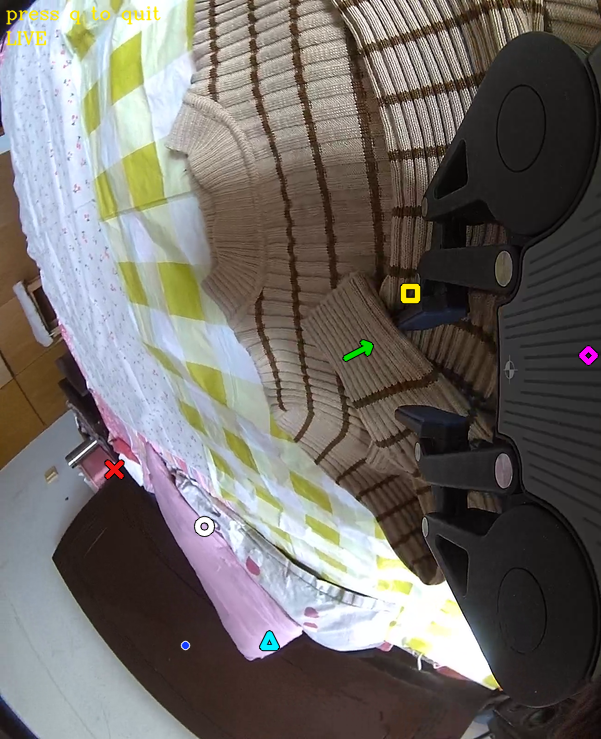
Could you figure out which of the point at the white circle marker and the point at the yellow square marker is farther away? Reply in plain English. Probably the point at the white circle marker.
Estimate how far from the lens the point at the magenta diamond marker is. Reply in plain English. 3.8 centimeters.
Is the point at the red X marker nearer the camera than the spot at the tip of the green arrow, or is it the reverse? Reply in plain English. Going with the spot at the tip of the green arrow.
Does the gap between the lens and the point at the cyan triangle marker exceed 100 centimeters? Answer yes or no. no
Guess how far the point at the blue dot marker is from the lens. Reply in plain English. The point at the blue dot marker sits about 73.7 centimeters away.
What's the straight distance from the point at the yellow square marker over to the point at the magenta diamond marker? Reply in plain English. approx 11.4 centimeters
